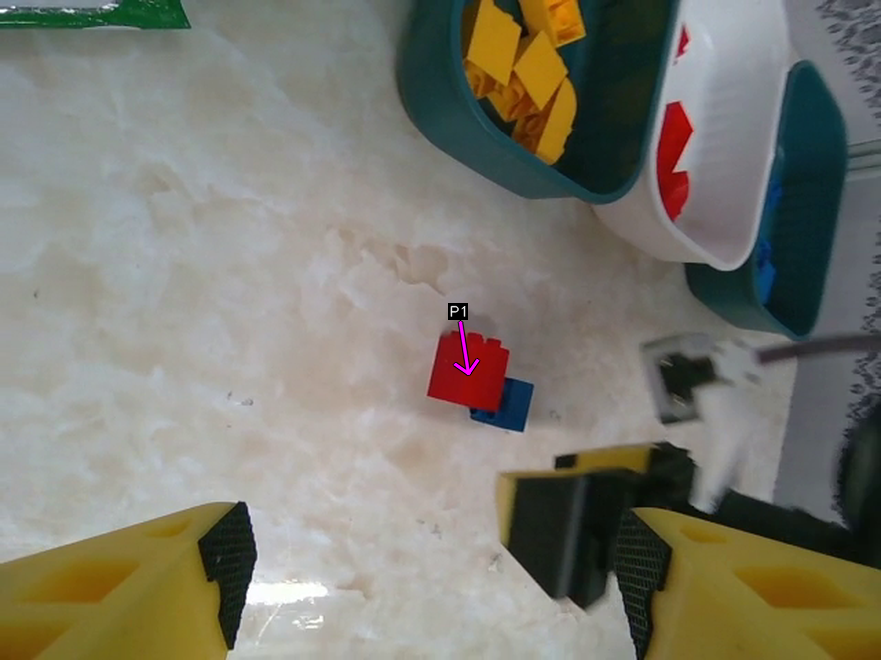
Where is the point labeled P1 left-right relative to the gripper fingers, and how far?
Right 19 millimeters
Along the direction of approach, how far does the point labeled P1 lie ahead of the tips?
201 millimeters
